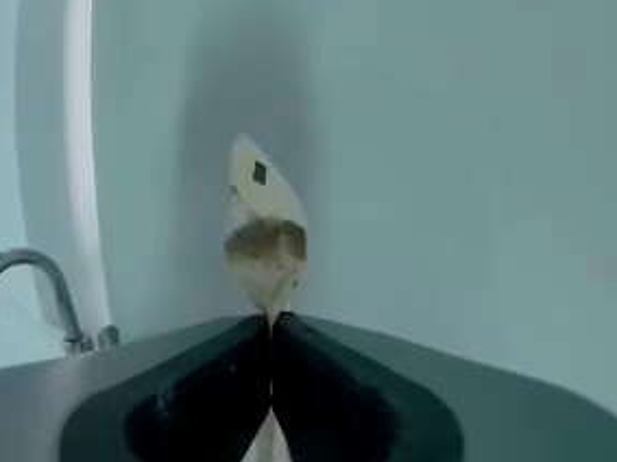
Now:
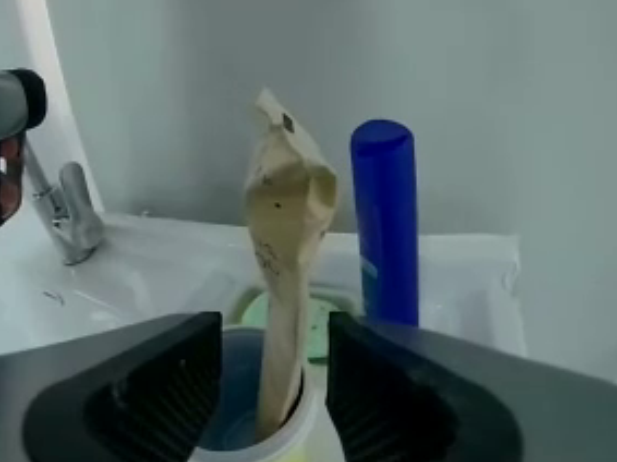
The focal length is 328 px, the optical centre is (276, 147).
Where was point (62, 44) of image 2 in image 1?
[101, 184]
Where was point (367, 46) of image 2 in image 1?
[378, 257]
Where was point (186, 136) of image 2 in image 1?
[207, 298]
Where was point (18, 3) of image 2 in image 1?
[66, 139]
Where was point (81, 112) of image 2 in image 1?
[109, 248]
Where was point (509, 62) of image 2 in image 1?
[499, 279]
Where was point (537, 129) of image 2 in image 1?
[521, 333]
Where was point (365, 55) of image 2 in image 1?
[375, 264]
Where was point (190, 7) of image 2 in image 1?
[226, 193]
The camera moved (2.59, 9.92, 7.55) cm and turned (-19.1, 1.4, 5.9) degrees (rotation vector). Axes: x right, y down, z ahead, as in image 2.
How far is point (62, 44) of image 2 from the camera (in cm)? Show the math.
Match in image 1: (101, 184)
Lens distortion: too large to triangulate
Depth by eye ≈ 54.6 cm
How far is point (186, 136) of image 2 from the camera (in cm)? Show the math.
Match in image 1: (207, 298)
Lens distortion: too large to triangulate
Depth by eye ≈ 49.5 cm
